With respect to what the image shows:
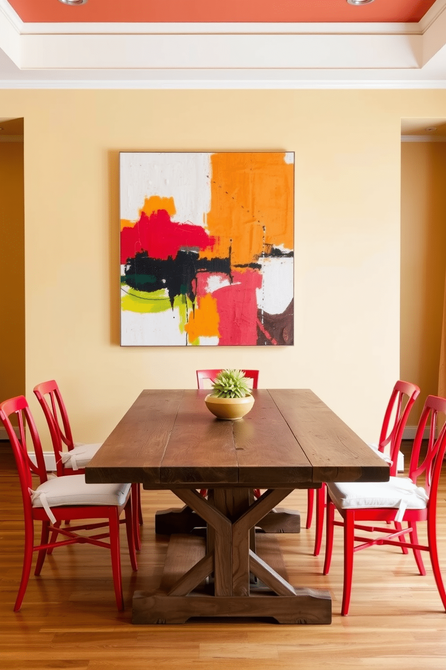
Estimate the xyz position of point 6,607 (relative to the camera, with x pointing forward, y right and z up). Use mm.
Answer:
(2621, -944, -1185)

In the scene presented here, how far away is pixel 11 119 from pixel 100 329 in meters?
1.77

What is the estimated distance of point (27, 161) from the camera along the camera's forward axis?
15.1ft

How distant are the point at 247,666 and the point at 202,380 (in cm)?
207

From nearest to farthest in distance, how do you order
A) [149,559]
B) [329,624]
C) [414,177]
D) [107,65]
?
[329,624]
[149,559]
[107,65]
[414,177]

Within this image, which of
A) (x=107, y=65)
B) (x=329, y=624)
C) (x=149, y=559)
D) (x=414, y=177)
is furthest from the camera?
(x=414, y=177)

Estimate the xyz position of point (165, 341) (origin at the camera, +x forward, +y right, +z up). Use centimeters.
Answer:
(462, -44, -5)

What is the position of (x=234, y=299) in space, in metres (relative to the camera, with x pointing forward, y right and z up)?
(4.61, 0.08, 0.27)

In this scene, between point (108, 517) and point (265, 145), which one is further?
point (265, 145)

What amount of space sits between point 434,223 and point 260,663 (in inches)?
172

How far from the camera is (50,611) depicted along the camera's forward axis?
2.59m

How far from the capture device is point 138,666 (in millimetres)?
2186

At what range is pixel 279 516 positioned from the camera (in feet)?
11.5

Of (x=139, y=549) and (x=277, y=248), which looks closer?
(x=139, y=549)

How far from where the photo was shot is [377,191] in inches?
182

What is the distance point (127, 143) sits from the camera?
460 centimetres

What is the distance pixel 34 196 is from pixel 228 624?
342cm

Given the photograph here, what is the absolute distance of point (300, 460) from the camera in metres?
2.15

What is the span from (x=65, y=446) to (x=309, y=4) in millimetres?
3593

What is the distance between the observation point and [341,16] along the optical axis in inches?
166

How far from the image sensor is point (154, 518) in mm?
3732

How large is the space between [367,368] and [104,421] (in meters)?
2.09

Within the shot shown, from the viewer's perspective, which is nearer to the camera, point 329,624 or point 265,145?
point 329,624
